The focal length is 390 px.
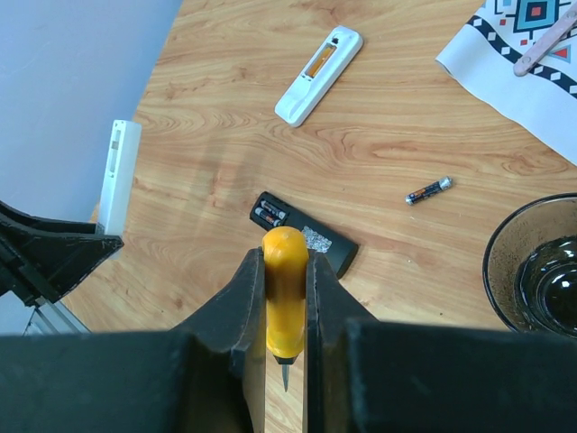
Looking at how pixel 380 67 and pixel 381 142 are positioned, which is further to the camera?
pixel 380 67

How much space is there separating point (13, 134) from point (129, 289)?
355 millimetres

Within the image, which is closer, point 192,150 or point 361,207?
point 361,207

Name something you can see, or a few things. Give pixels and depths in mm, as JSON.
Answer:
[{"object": "yellow-handled screwdriver", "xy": [285, 299], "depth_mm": 135}]

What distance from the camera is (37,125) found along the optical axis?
68.8 cm

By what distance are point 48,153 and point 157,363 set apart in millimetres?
814

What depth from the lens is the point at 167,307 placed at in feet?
1.734

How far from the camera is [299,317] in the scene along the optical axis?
14.4cm

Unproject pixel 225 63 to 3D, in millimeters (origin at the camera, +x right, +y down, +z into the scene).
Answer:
(-102, -249, 625)

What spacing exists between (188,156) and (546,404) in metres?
0.612

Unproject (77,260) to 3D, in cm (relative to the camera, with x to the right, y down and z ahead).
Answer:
(-20.8, 4.3, 37.8)

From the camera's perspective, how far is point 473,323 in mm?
304

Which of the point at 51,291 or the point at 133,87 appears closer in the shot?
the point at 51,291

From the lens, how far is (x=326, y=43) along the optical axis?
1.539 feet

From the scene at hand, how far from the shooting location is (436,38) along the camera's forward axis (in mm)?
401

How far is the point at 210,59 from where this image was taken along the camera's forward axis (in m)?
0.657

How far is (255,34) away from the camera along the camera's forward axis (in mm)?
598

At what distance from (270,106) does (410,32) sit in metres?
0.198
